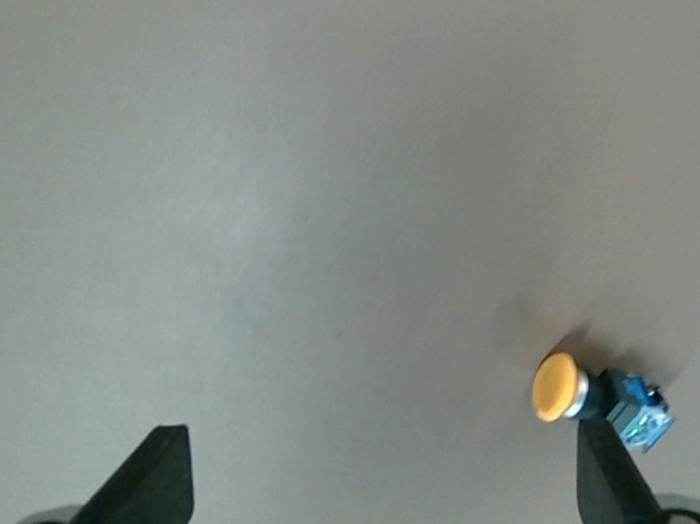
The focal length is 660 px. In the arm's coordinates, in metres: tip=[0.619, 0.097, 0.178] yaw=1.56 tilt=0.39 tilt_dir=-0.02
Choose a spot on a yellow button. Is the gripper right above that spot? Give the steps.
Yellow button: at (557, 376)
Spot straight below the gripper: (409, 142)
Error right in the image ~ 0.082 m
Error up in the image ~ -0.139 m
Image right, in the arm's axes = (cos(yaw), sin(yaw)) = (cos(1.56), sin(1.56)) = (0.011, 1.000)
Image up, in the arm's axes = (-sin(yaw), cos(yaw)) = (-1.000, 0.011)
Move = error right * image right + error up * image up = 0.082 * (0.011, 1.000) + (-0.139) * (-1.000, 0.011) = (0.140, 0.080) m
Target = tip + move = (0.619, 0.097) + (0.140, 0.080) = (0.759, 0.177) m
Length of the move = sqrt(0.140**2 + 0.080**2) = 0.161 m
Lined up (within 0.02 m)? 0.161 >= 0.02, so no
